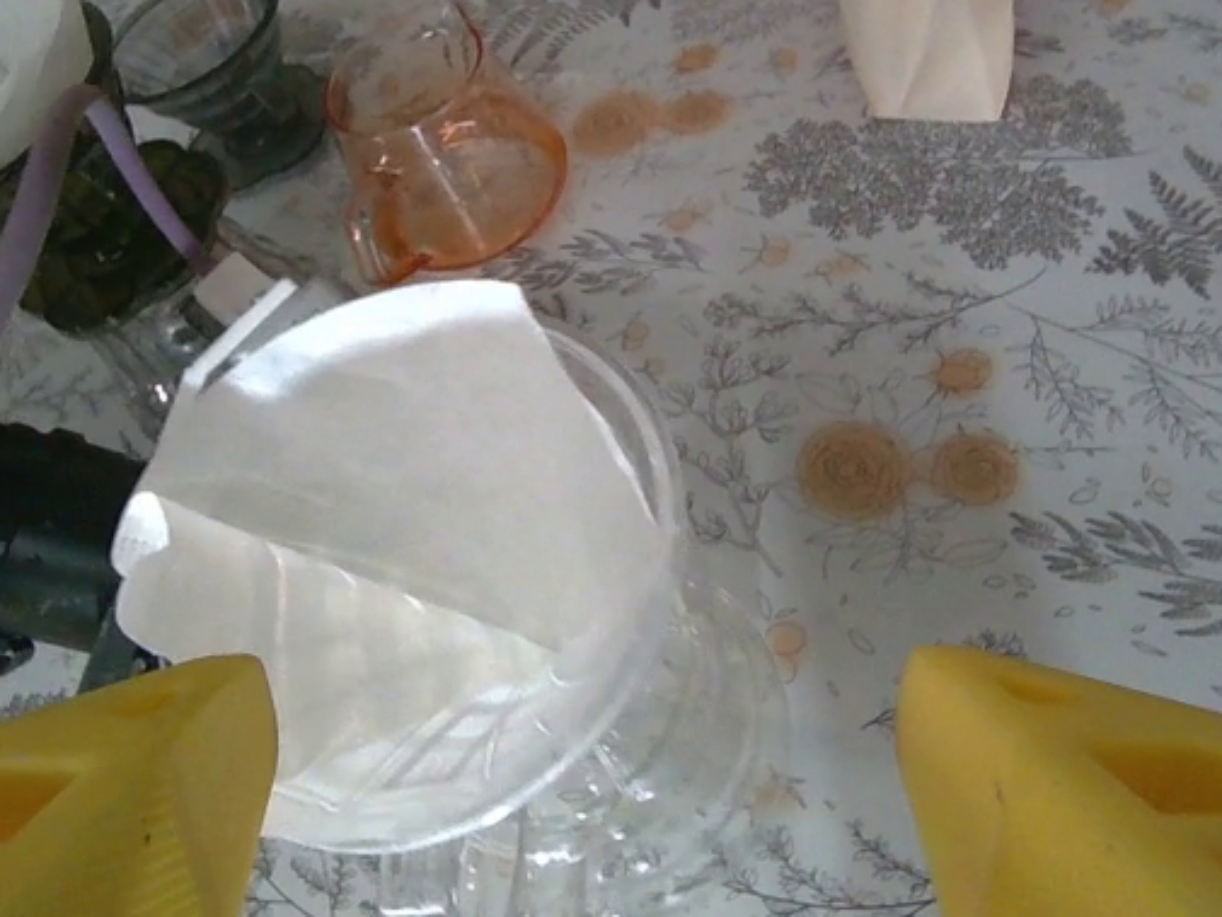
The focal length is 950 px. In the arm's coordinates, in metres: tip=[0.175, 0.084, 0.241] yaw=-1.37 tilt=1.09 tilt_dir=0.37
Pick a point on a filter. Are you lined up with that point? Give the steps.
Filter: pixel (398, 480)
Spot straight below the gripper: (822, 900)
Error right in the image: about -0.043 m
Error up in the image: about 0.049 m
Image right, in the arm's axes = (cos(yaw), sin(yaw)) = (cos(-1.37), sin(-1.37)) = (0.199, -0.980)
Image up, in the arm's axes = (-sin(yaw), cos(yaw)) = (0.980, 0.199)
Move = error right * image right + error up * image up = -0.043 * (0.199, -0.980) + 0.049 * (0.980, 0.199) = (0.039, 0.052) m
New position = tip + move = (0.175, 0.084) + (0.039, 0.052) = (0.214, 0.136) m
Length of the move = sqrt(0.039^2 + 0.052^2) = 0.065 m
Lined up (within 0.02 m)? 0.065 >= 0.02, so no
